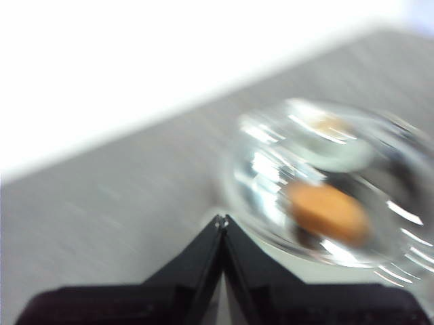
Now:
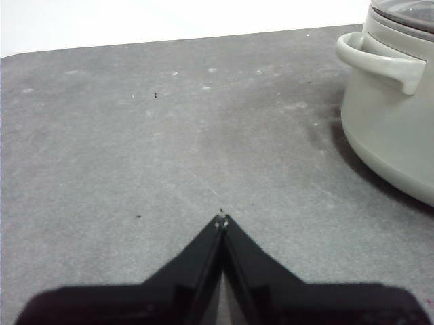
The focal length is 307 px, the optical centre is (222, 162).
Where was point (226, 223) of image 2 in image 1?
on the gripper
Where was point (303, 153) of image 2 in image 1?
hidden
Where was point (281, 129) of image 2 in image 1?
hidden
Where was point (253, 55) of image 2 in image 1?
[138, 161]
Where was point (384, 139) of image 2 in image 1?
hidden
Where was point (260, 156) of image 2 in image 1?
hidden
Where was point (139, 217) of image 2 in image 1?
out of view
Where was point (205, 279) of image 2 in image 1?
on the gripper
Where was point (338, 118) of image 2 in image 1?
hidden
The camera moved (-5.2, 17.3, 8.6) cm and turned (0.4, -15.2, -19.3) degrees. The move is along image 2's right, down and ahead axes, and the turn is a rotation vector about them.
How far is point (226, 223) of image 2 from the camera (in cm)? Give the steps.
Match in image 1: it moves with the camera, so can't triangulate
Depth by eye ≈ 11.8 cm
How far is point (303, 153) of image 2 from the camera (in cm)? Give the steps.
Match in image 1: hidden, so can't triangulate
Depth by eye ≈ 32.6 cm
